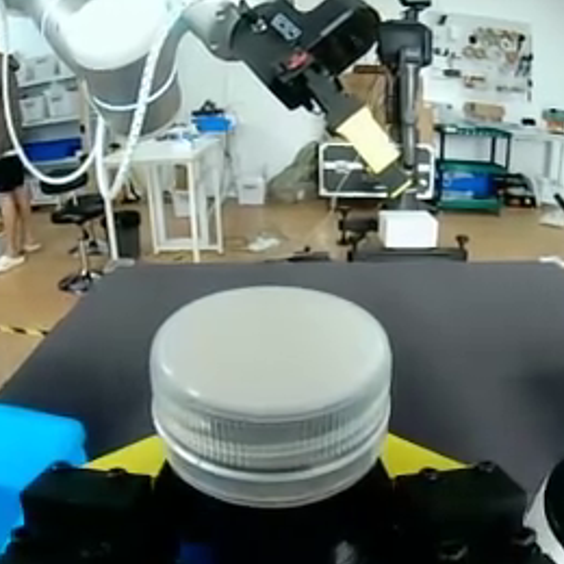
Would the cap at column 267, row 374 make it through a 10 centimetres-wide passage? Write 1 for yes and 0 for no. 1
